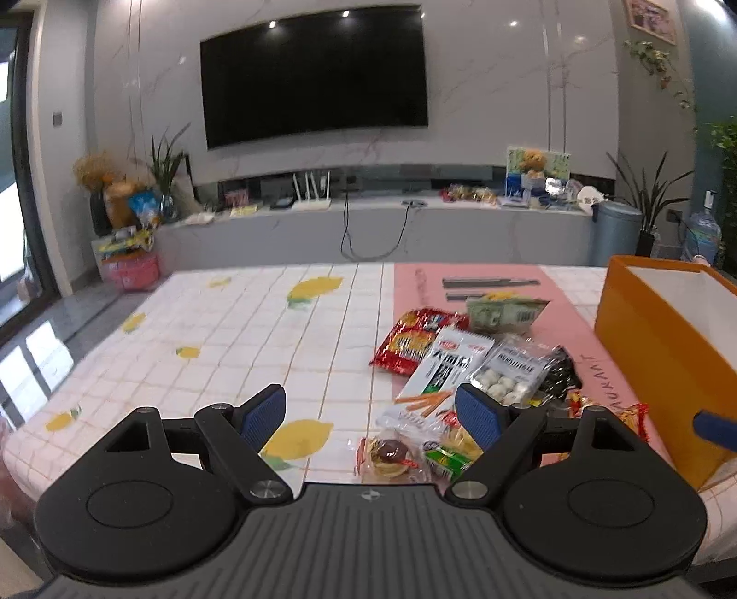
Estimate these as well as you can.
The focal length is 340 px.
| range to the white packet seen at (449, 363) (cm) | 34.0 |
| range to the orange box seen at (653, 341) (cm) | 27.0 |
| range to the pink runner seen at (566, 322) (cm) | 44.0 |
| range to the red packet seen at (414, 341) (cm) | 38.7 |
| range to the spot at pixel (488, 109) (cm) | 149.6 |
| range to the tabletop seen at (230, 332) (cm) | 46.7 |
